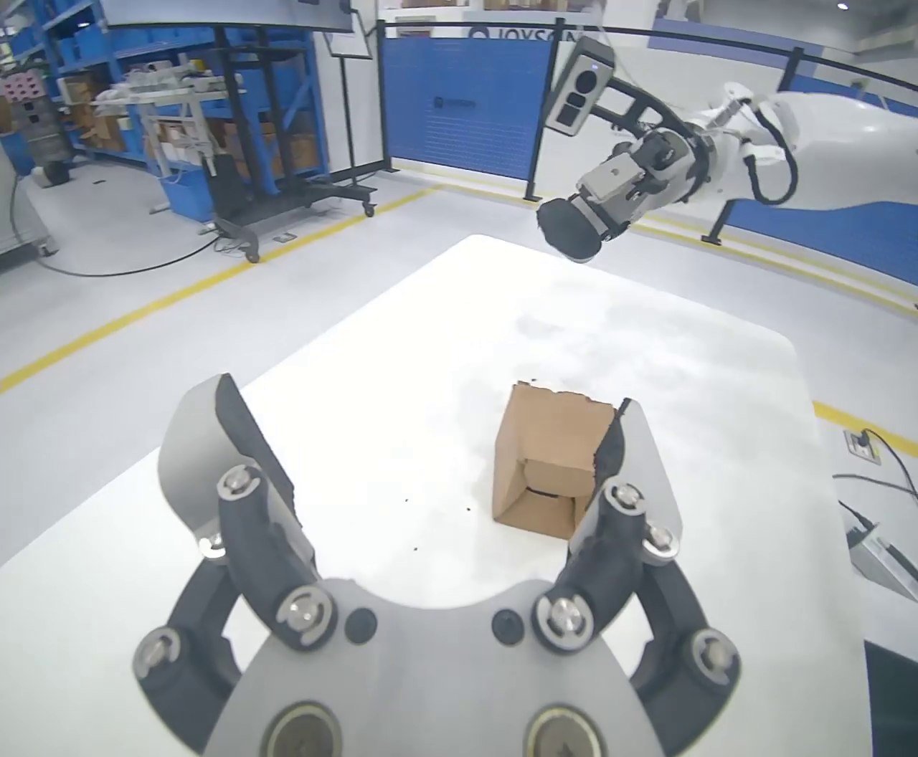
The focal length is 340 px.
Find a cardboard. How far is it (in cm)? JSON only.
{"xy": [549, 434], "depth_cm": 24.1}
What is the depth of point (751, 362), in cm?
47.0
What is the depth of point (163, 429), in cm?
103.6
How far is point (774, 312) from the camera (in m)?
1.776
